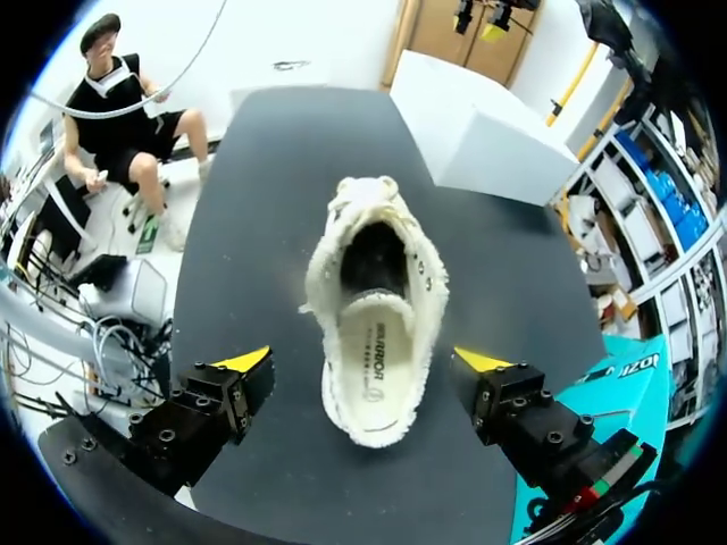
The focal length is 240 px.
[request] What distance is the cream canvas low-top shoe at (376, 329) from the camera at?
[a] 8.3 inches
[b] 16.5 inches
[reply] [a]
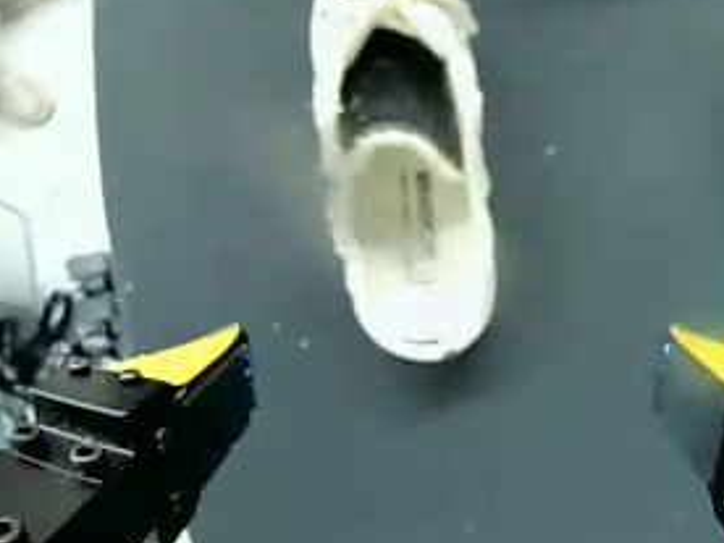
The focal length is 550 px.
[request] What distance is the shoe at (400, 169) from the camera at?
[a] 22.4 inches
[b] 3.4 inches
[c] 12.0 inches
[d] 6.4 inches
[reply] [c]
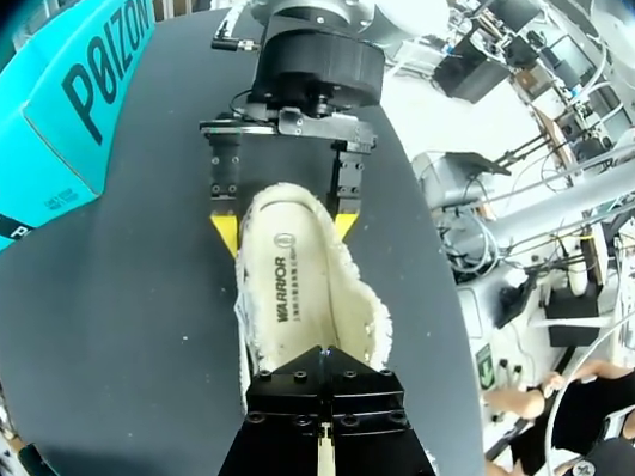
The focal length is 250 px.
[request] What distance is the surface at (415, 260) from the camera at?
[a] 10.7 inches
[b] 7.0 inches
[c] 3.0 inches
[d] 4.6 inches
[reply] [a]
